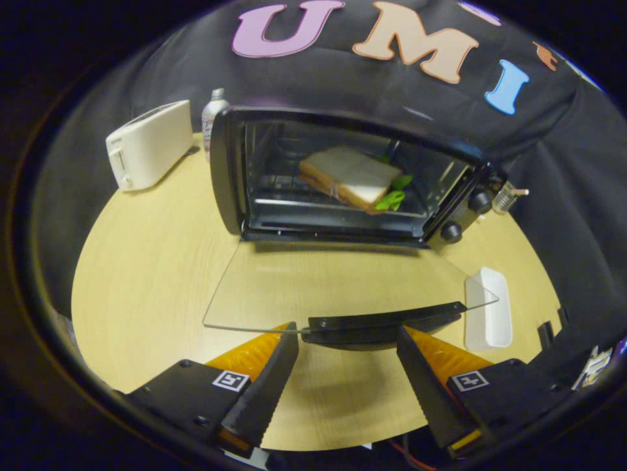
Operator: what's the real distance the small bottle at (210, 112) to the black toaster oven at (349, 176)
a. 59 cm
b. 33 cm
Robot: b
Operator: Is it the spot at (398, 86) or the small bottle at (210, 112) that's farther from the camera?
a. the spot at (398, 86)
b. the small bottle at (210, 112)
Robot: a
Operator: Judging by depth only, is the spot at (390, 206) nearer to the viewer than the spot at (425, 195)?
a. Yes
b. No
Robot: a
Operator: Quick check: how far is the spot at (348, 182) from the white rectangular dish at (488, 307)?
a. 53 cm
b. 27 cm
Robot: b
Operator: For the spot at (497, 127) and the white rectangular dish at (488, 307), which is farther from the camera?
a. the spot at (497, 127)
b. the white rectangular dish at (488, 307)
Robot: a
